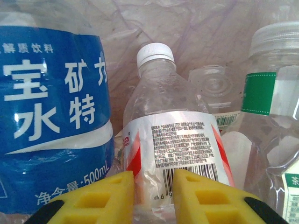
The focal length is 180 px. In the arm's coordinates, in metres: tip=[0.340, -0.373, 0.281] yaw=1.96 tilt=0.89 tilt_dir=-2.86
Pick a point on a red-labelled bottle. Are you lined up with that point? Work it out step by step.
Red-labelled bottle: pixel (178, 145)
Where the gripper would land if lowered straight down: (152, 180)
Error right in the image ≈ 0.012 m
Error up in the image ≈ 0.017 m
Image right, in the arm's axes = (cos(yaw), sin(yaw)) = (cos(1.96), sin(1.96)) = (-0.379, 0.925)
Image up, in the arm's axes = (-sin(yaw), cos(yaw)) = (-0.925, -0.379)
Move = error right × image right + error up × image up = 0.012 × (-0.379, 0.925) + 0.017 × (-0.925, -0.379) = (-0.020, 0.005) m
New position = tip + move = (0.340, -0.373) + (-0.020, 0.005) = (0.320, -0.368) m
Length of the move = √((-0.020)² + 0.005²) = 0.021 m
Lined up (within 0.02 m)? 0.021 ≥ 0.02, so no
